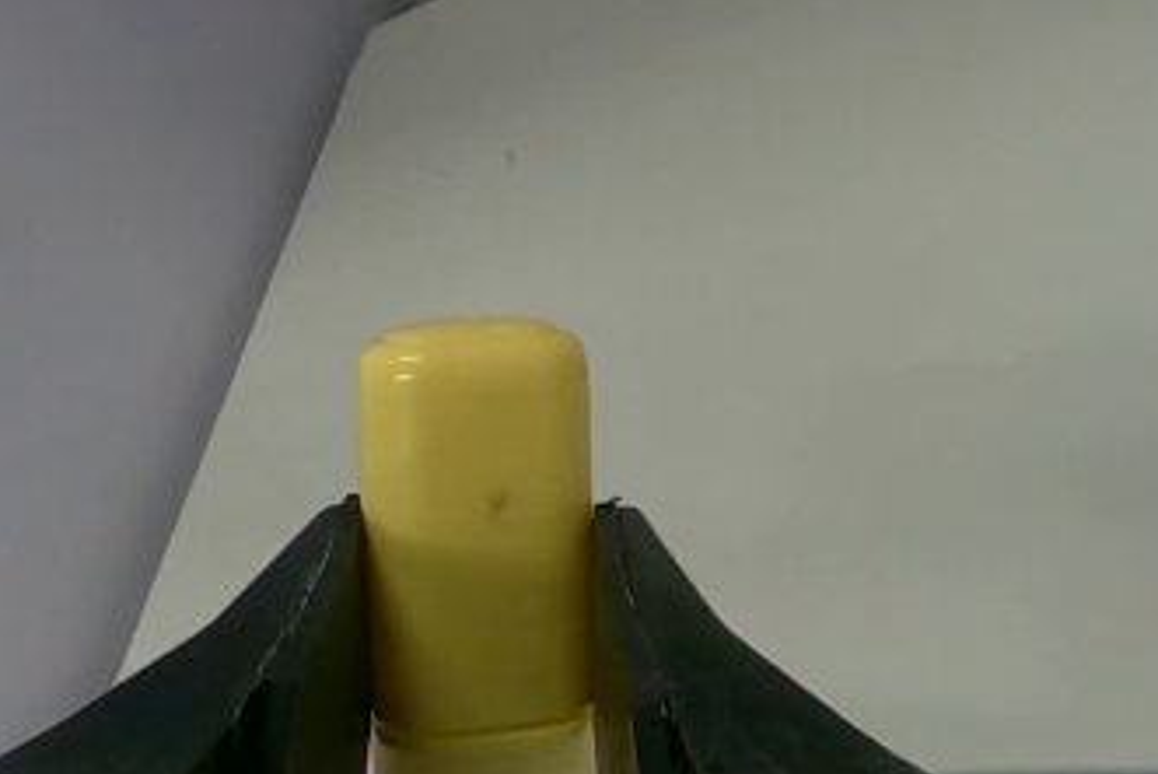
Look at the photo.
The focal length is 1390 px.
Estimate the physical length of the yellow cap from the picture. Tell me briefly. close to 4.1 centimeters
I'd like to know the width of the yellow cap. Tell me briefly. The yellow cap: about 2.2 centimeters.
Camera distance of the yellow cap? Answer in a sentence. I'd say 13.5 centimeters.
